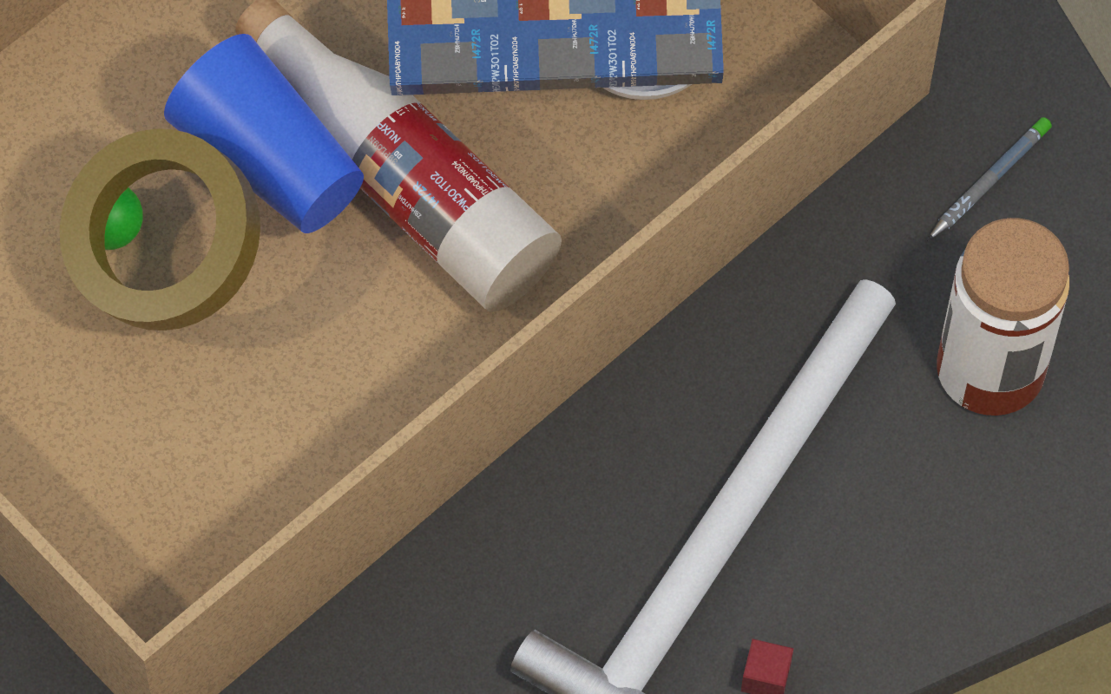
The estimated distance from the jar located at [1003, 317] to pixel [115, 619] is 0.51 m.
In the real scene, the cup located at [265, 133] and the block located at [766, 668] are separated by 0.42 m, point to point.
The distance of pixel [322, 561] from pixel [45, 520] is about 0.17 m.
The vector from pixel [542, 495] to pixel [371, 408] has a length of 0.11 m.
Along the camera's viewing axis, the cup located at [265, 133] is 2.38 m out.
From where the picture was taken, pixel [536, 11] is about 2.39 m away.
